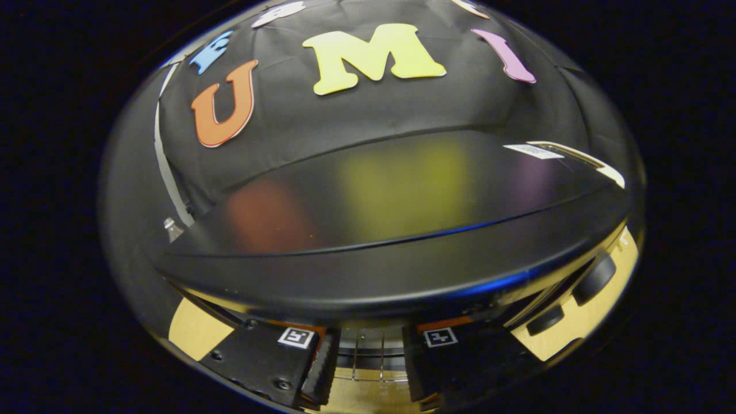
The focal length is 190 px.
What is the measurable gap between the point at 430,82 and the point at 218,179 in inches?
26.81

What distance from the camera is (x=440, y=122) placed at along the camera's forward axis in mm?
376

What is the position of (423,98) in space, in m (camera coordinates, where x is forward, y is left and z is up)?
(0.353, -0.121, 0.309)

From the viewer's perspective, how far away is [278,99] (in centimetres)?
34.3

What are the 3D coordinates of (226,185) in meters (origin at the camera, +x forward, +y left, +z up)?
(0.424, 0.448, 0.086)

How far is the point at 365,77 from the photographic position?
1.093ft

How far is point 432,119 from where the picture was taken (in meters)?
0.375

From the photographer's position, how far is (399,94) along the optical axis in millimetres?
352

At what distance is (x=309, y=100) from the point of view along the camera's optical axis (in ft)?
1.161

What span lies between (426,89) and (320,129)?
0.931ft

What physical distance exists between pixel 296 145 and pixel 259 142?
0.117 m

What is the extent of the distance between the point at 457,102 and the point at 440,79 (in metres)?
0.085

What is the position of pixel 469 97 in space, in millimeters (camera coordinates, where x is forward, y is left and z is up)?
(340, -251, 336)

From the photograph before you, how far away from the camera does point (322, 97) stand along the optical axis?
352 mm

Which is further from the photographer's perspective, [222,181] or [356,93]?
[222,181]

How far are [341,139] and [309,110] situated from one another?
0.126m

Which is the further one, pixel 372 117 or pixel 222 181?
pixel 222 181

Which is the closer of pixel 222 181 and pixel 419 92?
pixel 419 92

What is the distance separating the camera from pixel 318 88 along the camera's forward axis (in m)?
0.341

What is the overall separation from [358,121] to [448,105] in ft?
0.751

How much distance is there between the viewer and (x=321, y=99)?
0.355 m
